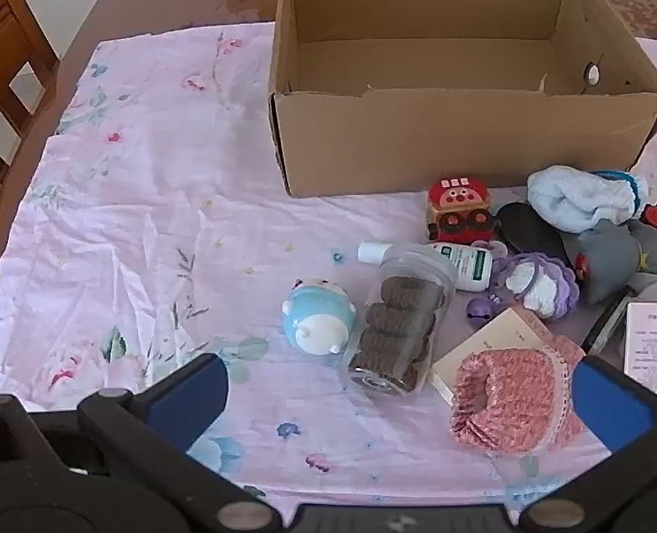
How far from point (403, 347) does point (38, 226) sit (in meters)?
0.33

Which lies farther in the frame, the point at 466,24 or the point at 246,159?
the point at 466,24

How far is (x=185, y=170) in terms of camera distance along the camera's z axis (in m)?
0.43

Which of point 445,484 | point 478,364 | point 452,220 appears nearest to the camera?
point 478,364

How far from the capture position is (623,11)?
0.55 meters

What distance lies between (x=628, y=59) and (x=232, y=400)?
15.77 inches

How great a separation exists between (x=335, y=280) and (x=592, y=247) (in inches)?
7.05

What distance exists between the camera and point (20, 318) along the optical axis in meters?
0.37

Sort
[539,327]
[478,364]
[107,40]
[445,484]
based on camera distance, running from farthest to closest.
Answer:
[107,40]
[539,327]
[445,484]
[478,364]

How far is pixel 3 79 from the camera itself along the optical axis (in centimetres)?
56.6

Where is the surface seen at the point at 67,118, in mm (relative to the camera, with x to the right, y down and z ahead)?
(-275, -147, 487)

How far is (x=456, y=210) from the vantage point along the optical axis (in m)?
0.37

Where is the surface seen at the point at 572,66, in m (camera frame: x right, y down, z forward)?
(0.244, -0.203, 0.469)

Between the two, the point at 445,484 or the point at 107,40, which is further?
the point at 107,40

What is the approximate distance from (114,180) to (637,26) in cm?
62.5

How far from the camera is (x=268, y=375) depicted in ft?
1.11

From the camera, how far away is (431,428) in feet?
1.03

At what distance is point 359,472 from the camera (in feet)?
0.99

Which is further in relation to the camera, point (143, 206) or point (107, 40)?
point (107, 40)

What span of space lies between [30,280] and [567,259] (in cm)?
42.0

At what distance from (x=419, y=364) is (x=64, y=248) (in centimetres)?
29.7

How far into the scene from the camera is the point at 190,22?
56.4cm

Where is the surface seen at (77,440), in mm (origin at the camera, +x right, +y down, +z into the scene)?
(-49, 34, 90)
